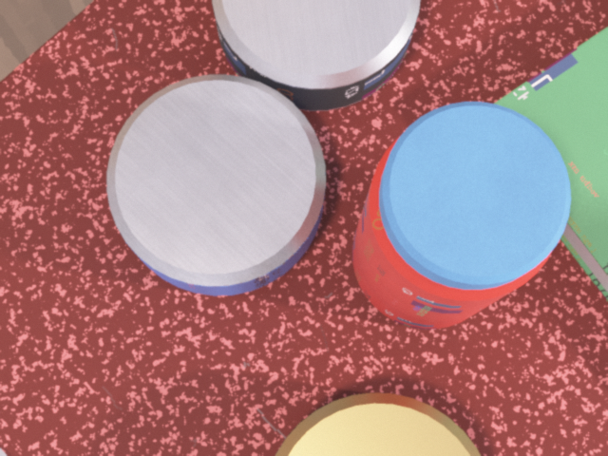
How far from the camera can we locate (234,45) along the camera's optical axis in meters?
0.367

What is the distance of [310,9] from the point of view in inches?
14.46

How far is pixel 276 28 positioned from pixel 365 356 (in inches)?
5.38

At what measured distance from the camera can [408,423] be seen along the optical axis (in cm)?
33.4

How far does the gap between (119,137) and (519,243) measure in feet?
0.547

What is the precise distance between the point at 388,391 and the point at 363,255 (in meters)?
0.070

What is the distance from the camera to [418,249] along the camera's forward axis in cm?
26.8

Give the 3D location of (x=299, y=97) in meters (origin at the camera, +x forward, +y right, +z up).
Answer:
(0.376, -0.002, 0.053)

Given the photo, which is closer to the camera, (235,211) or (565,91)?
(235,211)

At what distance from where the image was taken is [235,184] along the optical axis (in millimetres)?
352

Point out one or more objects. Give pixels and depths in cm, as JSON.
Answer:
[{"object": "can", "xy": [218, 184], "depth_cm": 35.2}]

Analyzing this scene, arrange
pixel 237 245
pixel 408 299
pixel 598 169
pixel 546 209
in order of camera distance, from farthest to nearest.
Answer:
1. pixel 598 169
2. pixel 237 245
3. pixel 408 299
4. pixel 546 209

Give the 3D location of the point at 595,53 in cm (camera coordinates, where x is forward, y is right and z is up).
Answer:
(38.2, 12.1, 7.2)

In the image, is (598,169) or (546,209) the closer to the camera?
(546,209)

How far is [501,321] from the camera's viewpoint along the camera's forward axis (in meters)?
0.377

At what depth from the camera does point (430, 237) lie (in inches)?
10.58

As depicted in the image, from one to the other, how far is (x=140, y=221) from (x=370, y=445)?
11.9cm

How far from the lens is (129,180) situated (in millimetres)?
352
